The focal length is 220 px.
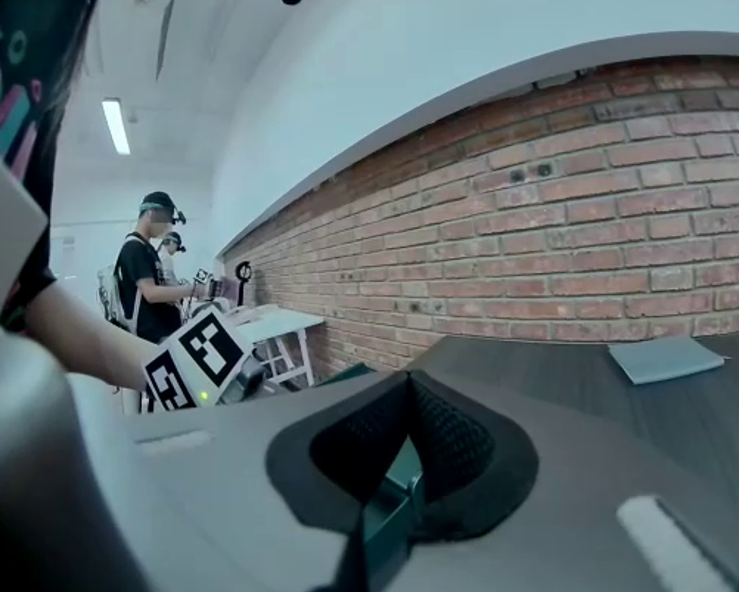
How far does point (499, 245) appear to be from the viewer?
0.483 m

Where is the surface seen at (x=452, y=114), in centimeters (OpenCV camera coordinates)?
(22.0, -51.6, 47.6)

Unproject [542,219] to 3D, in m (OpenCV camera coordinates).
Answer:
(0.390, -0.167, 0.391)

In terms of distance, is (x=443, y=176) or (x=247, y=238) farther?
(x=247, y=238)

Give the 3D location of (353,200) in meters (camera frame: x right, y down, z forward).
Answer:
(-0.074, -0.383, 0.847)

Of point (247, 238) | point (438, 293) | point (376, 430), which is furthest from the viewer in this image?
point (247, 238)

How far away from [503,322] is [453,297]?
158 millimetres

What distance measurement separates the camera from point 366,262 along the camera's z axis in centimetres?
85.8

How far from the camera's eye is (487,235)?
19.68 inches

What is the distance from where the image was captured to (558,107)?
0.279 m

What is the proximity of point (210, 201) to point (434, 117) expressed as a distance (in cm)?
400.5

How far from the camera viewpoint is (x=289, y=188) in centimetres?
98.6

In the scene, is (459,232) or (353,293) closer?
(459,232)

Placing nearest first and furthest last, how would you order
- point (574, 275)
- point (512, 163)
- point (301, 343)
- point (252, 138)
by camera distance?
point (574, 275) → point (512, 163) → point (301, 343) → point (252, 138)

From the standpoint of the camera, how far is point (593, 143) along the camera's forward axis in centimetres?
25.5

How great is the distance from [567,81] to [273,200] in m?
1.344

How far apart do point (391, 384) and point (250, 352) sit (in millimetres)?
182

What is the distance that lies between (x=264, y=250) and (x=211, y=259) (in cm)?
262.7

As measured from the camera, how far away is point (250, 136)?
4.760 feet

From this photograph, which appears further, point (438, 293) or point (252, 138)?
point (252, 138)

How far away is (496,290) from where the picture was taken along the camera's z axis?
513 millimetres

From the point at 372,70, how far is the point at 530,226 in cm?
68.1

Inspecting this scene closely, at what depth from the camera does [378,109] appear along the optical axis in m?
0.517
